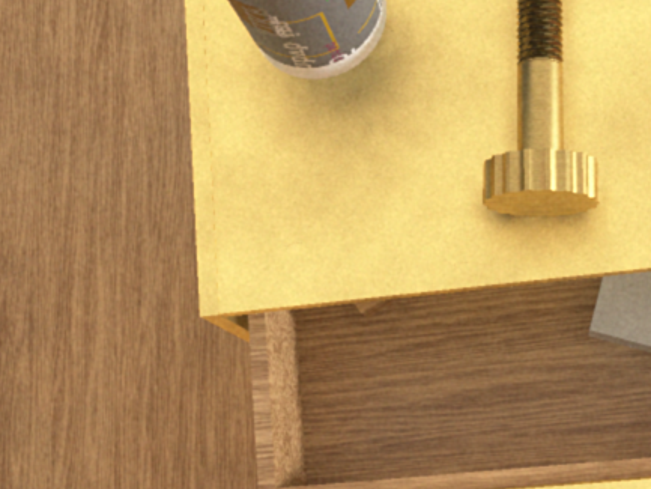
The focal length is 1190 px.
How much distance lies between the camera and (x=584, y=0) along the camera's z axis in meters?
0.54

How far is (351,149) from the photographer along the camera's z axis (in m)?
0.54

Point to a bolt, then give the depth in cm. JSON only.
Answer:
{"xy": [540, 152], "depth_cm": 47.8}

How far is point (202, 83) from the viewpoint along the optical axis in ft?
1.84

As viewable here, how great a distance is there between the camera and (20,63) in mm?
1197

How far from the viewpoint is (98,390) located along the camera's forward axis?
111.0 cm

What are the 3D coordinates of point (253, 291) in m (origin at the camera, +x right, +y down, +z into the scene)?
(-0.033, 0.021, 0.537)

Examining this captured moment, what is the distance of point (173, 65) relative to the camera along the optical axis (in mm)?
1165

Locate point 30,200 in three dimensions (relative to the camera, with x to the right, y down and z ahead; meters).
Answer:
(-0.289, -0.043, 1.163)

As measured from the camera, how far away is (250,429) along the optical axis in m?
1.08

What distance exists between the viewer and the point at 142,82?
3.830 ft

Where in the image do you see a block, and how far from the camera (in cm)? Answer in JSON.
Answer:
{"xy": [638, 309], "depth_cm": 58.4}
